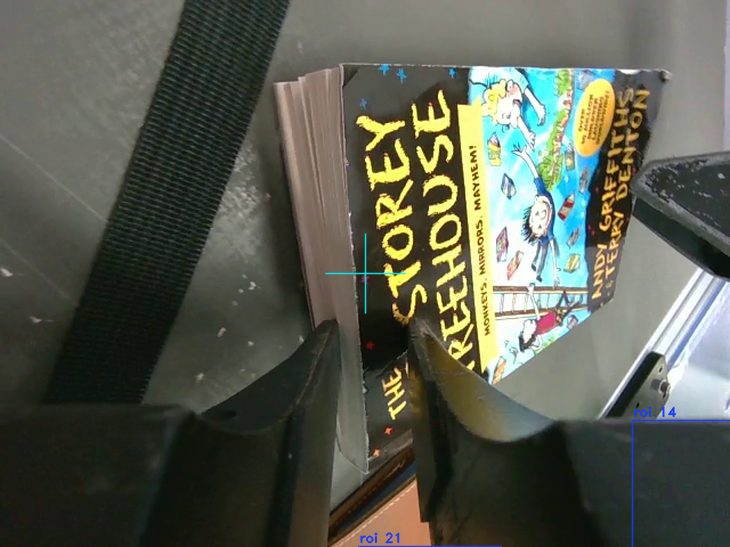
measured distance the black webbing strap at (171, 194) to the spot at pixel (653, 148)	29.6cm
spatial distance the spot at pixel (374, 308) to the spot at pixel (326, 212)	3.3cm
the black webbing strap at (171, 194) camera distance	12.0cm
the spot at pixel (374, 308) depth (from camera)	13.7cm
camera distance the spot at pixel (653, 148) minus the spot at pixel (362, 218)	16.2cm
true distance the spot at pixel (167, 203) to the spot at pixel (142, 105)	2.5cm
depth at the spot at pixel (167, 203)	12.0cm
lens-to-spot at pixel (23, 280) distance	10.5cm
